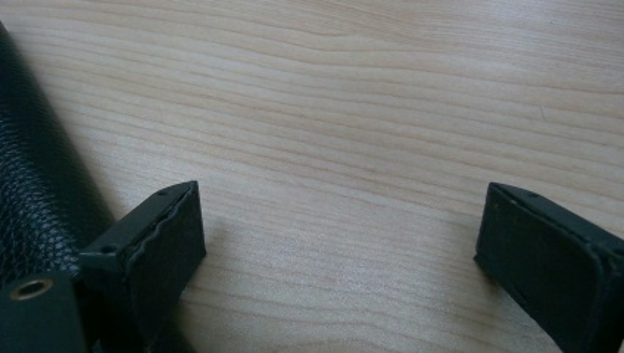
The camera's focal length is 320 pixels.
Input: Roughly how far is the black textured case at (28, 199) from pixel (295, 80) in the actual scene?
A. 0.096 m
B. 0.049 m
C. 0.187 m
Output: A
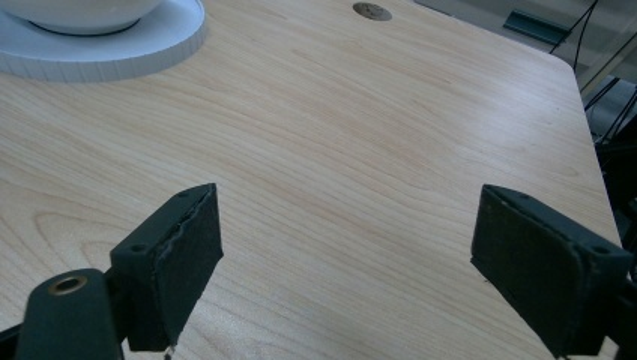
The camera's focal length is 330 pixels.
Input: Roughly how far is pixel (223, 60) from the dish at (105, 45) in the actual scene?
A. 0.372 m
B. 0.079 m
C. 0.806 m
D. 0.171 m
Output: B
